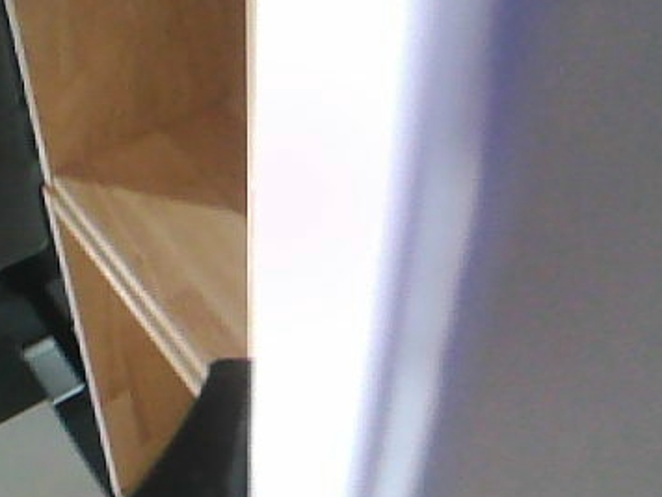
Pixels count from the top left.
- What's the additional depth of the point at x=330, y=471 compared with the paper located at x=337, y=149?
- 0.026 m behind.
- Let me know the depth of the point at x=30, y=470.
- Depth: 1.600 m.
- Which object has the greater depth, the point at x=203, y=412 or the point at x=449, y=451?
- The point at x=449, y=451 is farther.
- How far off is the point at x=629, y=438 from whoever took this picture?
- That's 0.179 m.
- Camera-to-point at x=514, y=15 range?
- It's 0.114 m away.
- What's the z-distance of the point at x=4, y=116 from the camera?
- 1.240 m, roughly.
